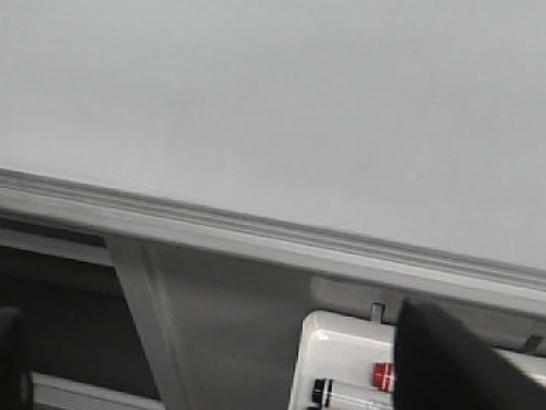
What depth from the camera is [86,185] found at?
1.024 ft

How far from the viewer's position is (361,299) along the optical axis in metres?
0.410

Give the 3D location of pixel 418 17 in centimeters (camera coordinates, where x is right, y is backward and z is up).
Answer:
(5.0, -25.8, 6.4)

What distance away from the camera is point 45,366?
647 millimetres

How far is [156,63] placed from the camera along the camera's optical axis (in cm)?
28.3

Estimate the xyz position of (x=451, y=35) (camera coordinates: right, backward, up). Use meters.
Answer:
(0.061, -0.259, 0.058)

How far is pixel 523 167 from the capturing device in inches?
10.80

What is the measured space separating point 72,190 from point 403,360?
0.228 m

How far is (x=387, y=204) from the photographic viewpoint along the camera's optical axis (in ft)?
0.952

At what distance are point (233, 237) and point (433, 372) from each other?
209mm

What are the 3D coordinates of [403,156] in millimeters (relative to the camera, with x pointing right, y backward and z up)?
(48, -281, 18)

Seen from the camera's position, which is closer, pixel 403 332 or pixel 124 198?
pixel 403 332

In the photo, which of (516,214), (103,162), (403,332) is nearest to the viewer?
(403,332)

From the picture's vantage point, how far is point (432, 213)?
28.9 centimetres

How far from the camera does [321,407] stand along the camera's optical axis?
0.412 meters

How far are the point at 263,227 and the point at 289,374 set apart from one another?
237mm

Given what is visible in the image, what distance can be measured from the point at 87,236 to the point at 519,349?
0.798 ft

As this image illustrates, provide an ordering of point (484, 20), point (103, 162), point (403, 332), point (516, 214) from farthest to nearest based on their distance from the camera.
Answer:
1. point (103, 162)
2. point (516, 214)
3. point (484, 20)
4. point (403, 332)

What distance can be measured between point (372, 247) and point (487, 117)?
6.7 cm

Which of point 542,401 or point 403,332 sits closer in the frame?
point 542,401

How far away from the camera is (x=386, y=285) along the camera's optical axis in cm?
30.1

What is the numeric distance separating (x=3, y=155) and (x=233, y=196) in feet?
0.334

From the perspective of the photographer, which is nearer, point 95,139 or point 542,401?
point 542,401
